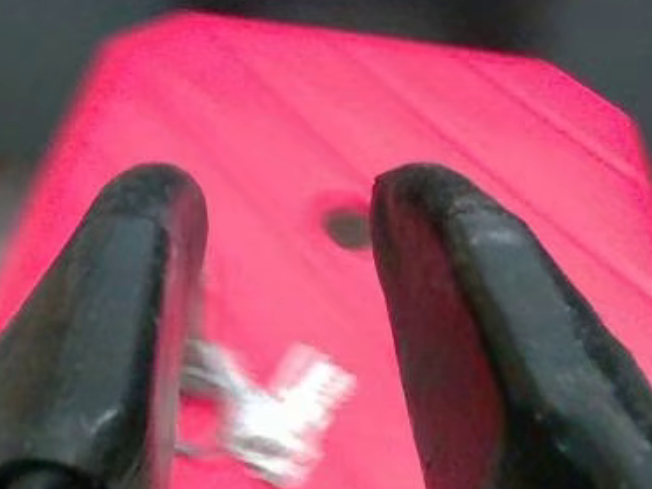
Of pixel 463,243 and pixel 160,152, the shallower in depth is pixel 463,243.
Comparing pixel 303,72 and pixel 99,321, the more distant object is pixel 303,72.
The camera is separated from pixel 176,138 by 12.2 inches.
